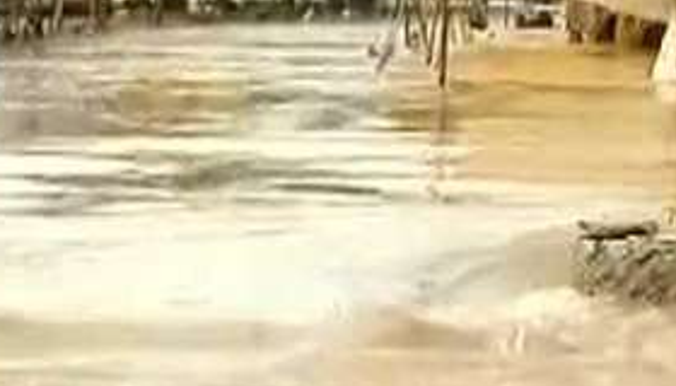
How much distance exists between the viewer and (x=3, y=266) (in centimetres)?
992

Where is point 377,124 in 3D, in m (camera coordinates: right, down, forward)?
(0.23, -0.41, 17.86)

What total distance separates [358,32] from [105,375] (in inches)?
1305

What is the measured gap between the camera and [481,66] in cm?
2716

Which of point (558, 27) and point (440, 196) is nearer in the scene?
point (440, 196)

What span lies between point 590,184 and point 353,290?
4159 mm

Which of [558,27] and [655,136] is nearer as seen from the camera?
[655,136]

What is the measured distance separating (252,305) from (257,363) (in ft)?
4.00

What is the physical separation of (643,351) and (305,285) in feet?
5.40

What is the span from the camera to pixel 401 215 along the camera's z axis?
38.8 ft

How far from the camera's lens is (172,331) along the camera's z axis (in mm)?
8369

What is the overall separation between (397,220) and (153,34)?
1040 inches

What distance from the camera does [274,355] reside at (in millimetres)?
7937

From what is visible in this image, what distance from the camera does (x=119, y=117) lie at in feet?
60.1

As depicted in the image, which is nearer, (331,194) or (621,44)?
(331,194)

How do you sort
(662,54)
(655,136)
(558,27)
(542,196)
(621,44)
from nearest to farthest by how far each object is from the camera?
(542,196) → (655,136) → (662,54) → (621,44) → (558,27)

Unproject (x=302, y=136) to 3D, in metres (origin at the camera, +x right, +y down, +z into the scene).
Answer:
(-0.19, -0.31, 16.70)

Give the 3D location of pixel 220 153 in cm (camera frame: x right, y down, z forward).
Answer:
(-59, -20, 1526)

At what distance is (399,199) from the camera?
12611 mm

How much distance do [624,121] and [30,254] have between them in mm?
8655

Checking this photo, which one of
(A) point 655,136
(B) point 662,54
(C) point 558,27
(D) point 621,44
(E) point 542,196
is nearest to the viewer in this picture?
(E) point 542,196

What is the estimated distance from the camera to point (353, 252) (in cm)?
1050

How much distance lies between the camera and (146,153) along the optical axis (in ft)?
49.7
